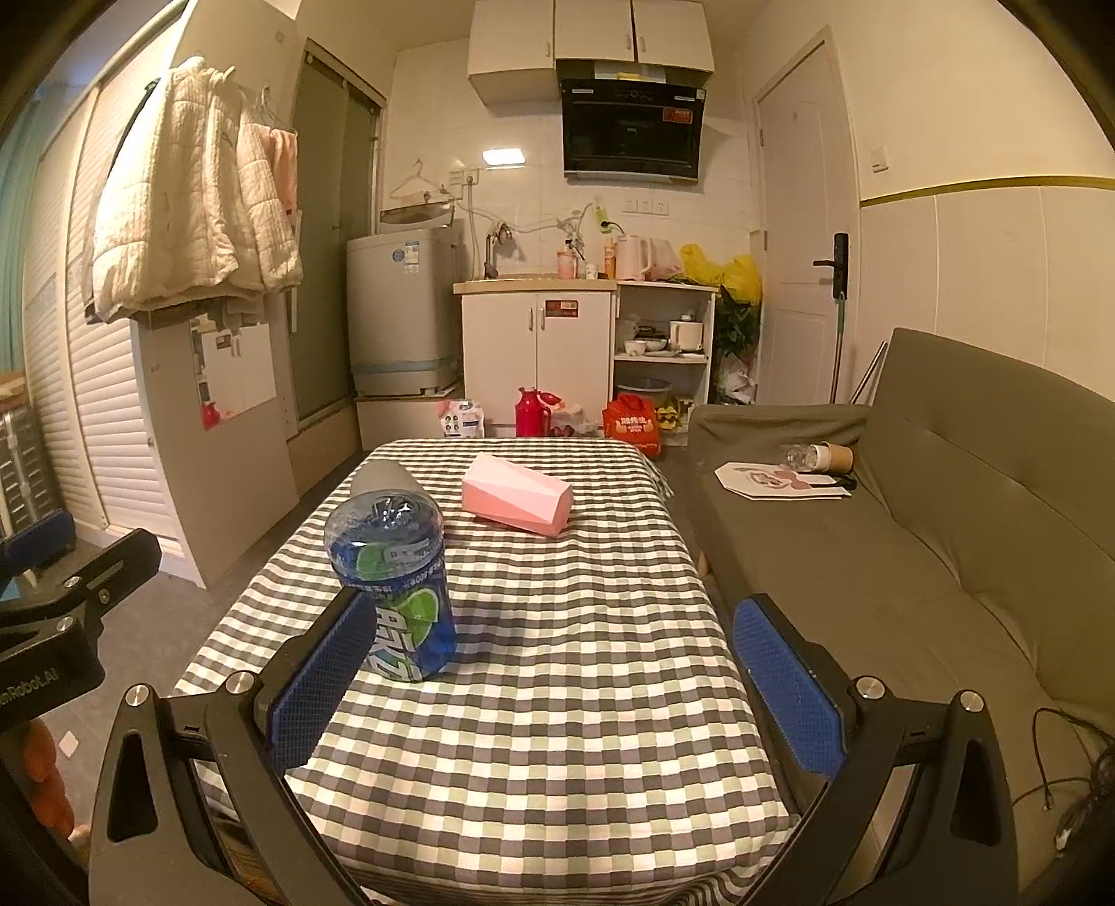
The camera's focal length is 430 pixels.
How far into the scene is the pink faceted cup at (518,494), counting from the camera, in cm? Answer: Approx. 39.6 centimetres.
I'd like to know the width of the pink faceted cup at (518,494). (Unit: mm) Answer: Approx. 58 millimetres.
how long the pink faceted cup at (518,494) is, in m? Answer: Approx. 0.107 metres.
